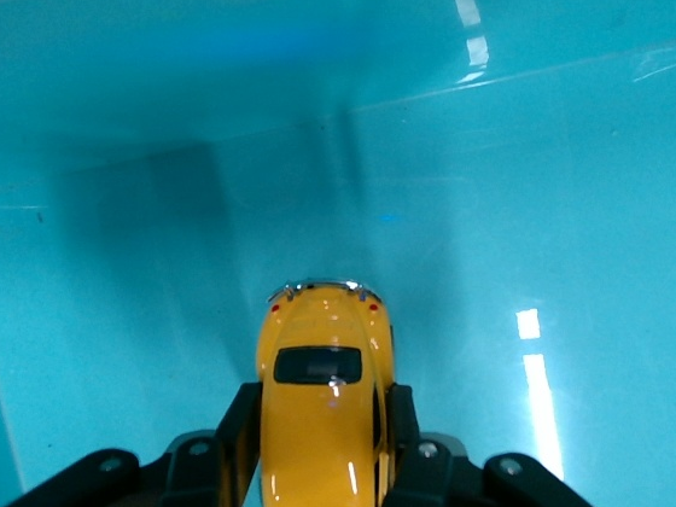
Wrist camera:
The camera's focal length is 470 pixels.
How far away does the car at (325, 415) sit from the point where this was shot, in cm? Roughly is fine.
14cm.

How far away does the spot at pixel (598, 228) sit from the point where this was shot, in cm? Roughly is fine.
15cm.

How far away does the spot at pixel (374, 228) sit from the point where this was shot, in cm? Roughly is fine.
17cm.

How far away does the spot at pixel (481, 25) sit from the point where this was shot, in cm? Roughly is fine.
12cm.

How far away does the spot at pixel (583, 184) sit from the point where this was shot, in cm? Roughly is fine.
15cm.

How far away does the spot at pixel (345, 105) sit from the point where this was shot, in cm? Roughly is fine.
16cm.

